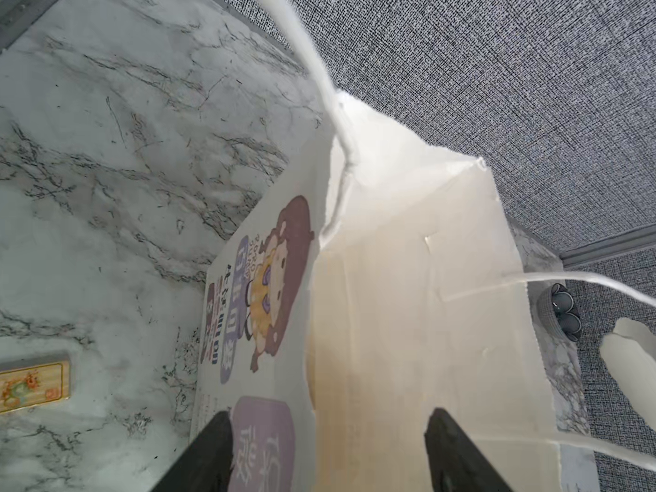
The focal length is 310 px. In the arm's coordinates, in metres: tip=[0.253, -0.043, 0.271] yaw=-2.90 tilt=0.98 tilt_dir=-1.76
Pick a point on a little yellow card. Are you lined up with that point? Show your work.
Little yellow card: at (14, 394)
Going straight down, the gripper lands at: (253, 416)
Offset right in the image ≈ -0.116 m
Offset up in the image ≈ 0.009 m
Image right, in the arm's axes = (cos(yaw), sin(yaw)) = (cos(-2.90), sin(-2.90)) = (-0.971, -0.239)
Image up, in the arm's axes = (-sin(yaw), cos(yaw)) = (0.239, -0.971)
Move = offset right × image right + offset up × image up = -0.116 × (-0.971, -0.239) + 0.009 × (0.239, -0.971) = (0.115, 0.019) m
New position = tip + move = (0.253, -0.043) + (0.115, 0.019) = (0.368, -0.024) m
Distance to move = √(0.115² + 0.019²) = 0.117 m
Lined up (within 0.02 m)? 0.117 ≥ 0.02, so no
